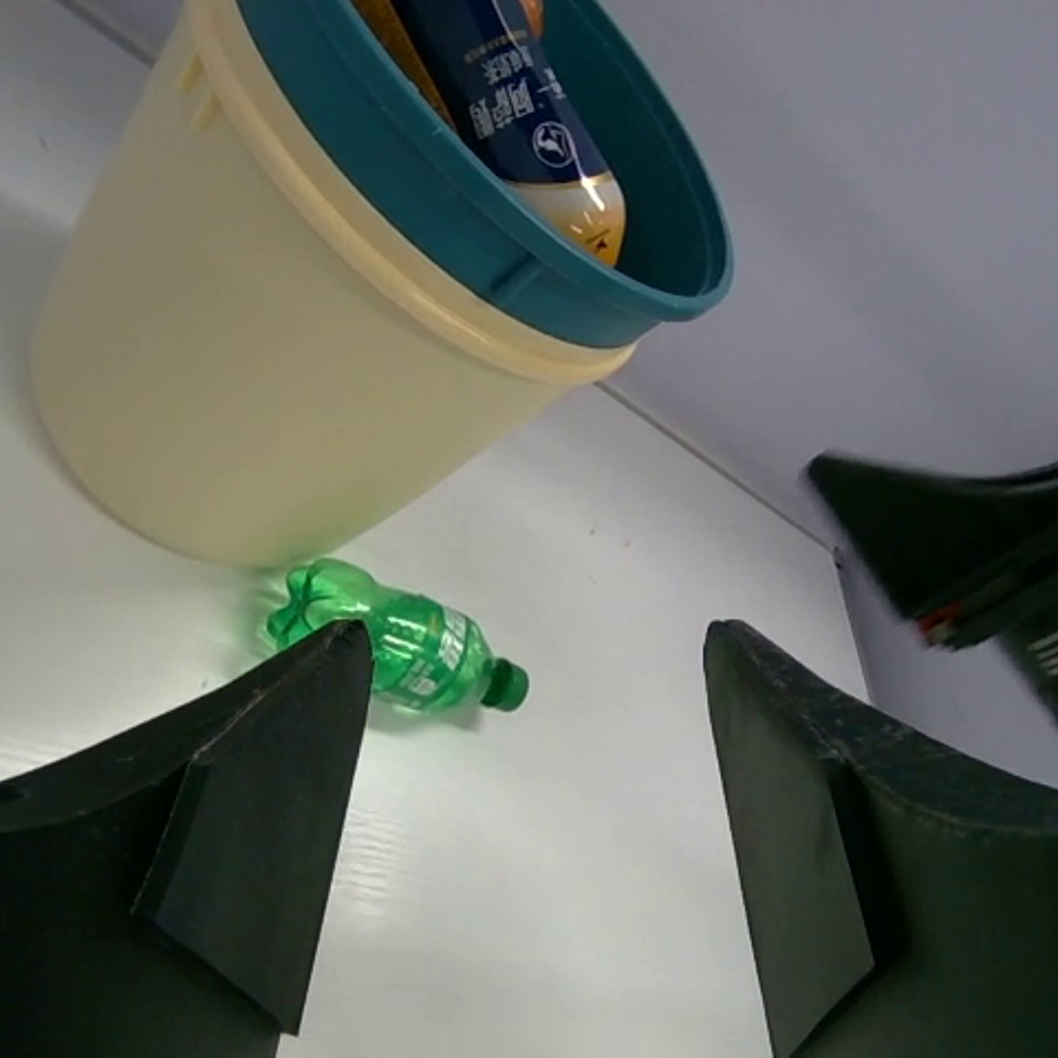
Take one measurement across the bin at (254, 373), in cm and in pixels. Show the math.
Physical span ≈ 34.0 cm
Edges: (40, 415), (627, 42)
Span in pixels = √((627 − 40)² + (415 − 42)²) = 695 px
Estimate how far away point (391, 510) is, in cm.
44.5
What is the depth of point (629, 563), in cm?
75.1
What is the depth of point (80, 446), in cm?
39.4
